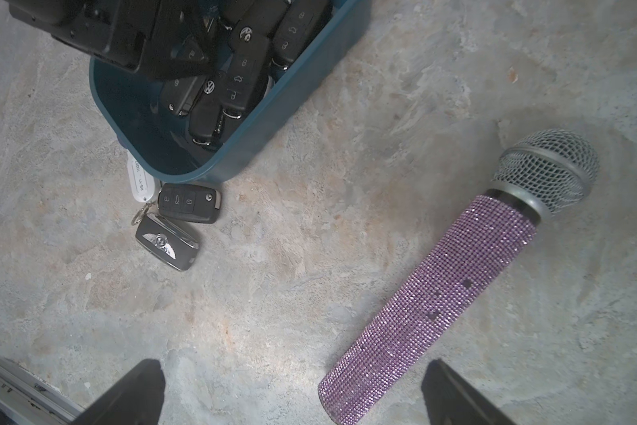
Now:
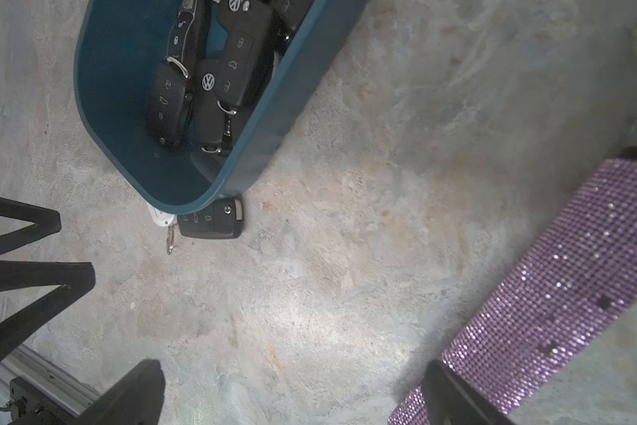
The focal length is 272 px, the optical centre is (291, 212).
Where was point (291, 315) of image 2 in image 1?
[248, 295]
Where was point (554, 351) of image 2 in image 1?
[437, 317]
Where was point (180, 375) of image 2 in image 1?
[127, 350]
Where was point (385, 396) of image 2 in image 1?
[318, 369]
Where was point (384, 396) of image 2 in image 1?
[317, 369]
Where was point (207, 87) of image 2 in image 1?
[207, 91]
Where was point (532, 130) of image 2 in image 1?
[440, 172]
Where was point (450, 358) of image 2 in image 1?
[370, 328]
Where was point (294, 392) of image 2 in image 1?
[239, 366]
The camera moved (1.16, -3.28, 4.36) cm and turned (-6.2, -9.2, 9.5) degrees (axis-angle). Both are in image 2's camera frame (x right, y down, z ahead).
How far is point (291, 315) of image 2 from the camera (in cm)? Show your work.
In image 1: (248, 295)
Lens distortion: small, but non-square pixels can throw off triangulation
Depth by eye ~ 22.9 cm
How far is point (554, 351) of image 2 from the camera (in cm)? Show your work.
In image 1: (437, 317)
Lens distortion: small, but non-square pixels can throw off triangulation
Depth by eye ~ 12.7 cm
